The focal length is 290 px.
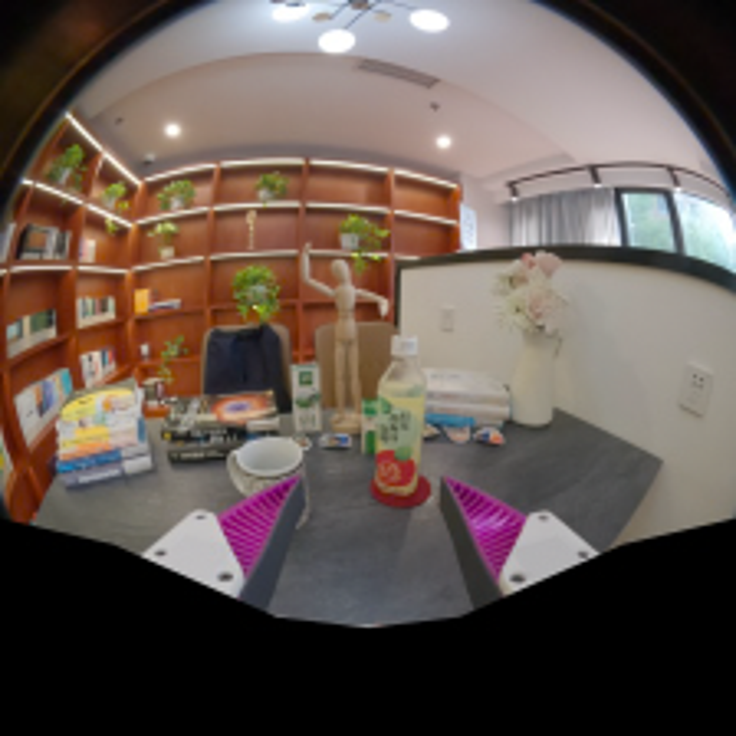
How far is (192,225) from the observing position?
1942mm

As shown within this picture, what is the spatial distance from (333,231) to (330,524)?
252.1cm

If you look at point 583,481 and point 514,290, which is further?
point 514,290

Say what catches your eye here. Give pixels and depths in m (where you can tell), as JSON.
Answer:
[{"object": "grey tabletop", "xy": [379, 543], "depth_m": 0.281}, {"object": "white partition", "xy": [642, 346]}, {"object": "clear plastic bottle", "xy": [399, 422]}]

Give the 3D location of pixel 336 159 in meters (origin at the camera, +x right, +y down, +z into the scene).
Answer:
(-0.296, -1.856, 2.065)

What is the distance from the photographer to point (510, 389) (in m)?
0.60

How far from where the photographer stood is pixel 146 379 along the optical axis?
2.10m

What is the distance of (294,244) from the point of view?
2.31 metres

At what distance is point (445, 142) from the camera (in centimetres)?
182.3

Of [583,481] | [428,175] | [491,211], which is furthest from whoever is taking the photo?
[491,211]

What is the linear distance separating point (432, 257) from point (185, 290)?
2.15m

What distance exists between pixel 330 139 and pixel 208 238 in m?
1.32

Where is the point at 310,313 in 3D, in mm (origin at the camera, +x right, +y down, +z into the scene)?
(-535, -474, 2525)

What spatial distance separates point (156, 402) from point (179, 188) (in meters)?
1.94

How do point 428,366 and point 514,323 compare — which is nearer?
point 514,323

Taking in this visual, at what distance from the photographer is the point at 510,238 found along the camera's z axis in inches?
104.94

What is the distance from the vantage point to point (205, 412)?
0.49 m

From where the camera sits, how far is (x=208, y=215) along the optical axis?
1.84 metres
